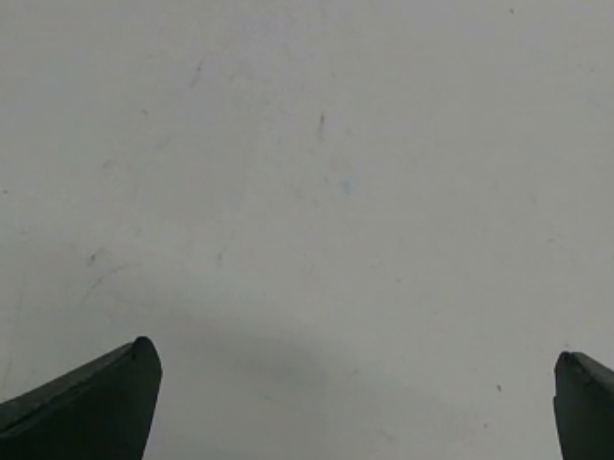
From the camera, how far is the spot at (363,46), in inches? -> 15.4 inches
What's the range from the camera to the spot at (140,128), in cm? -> 30.3 centimeters
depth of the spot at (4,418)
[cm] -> 10.3 centimeters
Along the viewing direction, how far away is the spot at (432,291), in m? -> 0.349 meters
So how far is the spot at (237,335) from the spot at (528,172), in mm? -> 229 millimeters
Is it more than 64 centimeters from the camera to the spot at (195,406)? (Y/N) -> N
